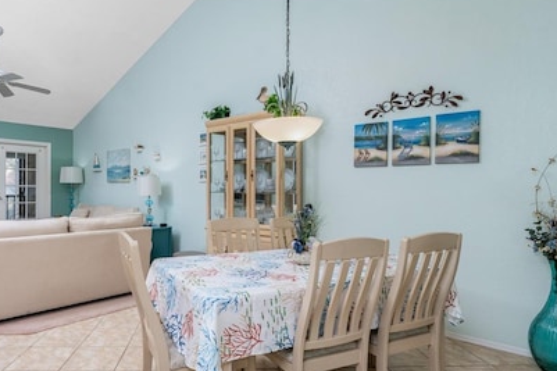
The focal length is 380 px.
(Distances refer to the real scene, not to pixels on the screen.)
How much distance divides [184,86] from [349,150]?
2.62 metres

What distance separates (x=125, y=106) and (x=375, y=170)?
14.0 feet

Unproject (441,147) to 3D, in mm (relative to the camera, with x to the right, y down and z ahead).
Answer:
(1215, -287, 3146)

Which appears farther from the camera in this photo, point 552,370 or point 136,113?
point 136,113

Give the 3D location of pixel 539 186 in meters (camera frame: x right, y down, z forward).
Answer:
(1.71, 0.01, 2.84)

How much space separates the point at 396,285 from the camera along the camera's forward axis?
1906 mm

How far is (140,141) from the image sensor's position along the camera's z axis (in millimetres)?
5642

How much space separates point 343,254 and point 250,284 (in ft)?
1.49

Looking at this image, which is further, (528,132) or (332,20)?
(332,20)

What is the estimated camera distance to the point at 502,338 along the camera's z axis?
2971 mm

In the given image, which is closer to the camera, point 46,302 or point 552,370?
point 552,370

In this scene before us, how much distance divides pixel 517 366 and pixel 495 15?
7.83 ft

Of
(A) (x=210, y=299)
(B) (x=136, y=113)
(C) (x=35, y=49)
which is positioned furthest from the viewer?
(B) (x=136, y=113)

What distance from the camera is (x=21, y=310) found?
2997 mm

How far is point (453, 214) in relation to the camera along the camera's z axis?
312cm

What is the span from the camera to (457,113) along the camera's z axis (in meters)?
3.08

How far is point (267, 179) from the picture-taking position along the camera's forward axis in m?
3.88

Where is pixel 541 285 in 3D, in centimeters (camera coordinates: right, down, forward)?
(174, 68, 286)

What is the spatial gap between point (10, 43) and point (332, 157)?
13.9ft

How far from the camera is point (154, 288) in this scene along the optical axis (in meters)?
2.06

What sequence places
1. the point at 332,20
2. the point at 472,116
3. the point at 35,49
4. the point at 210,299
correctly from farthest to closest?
1. the point at 35,49
2. the point at 332,20
3. the point at 472,116
4. the point at 210,299

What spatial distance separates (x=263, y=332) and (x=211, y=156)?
3.01 metres

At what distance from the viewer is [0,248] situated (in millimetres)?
2794
